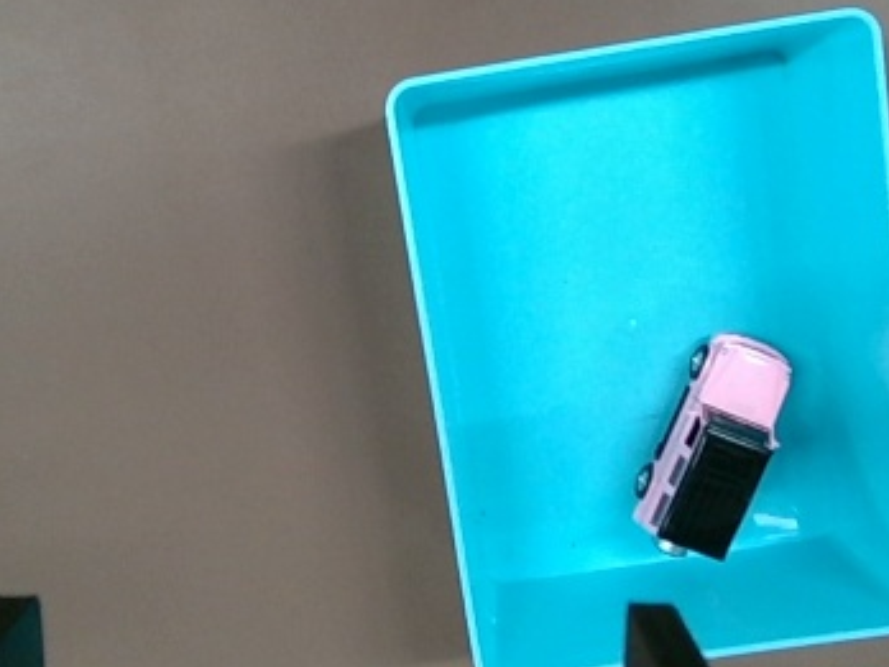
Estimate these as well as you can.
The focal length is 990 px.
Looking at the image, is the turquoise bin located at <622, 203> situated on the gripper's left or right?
right
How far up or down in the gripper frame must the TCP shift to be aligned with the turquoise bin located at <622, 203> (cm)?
4.7 cm up
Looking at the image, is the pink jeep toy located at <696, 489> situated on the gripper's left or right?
right
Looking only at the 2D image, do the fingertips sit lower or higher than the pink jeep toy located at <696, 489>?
lower
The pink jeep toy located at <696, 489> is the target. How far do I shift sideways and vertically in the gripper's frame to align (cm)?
17.3 cm right; 10.9 cm down
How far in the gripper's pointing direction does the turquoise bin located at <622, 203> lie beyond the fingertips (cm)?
around 42.3 cm
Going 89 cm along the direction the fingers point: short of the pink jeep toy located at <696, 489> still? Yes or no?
no
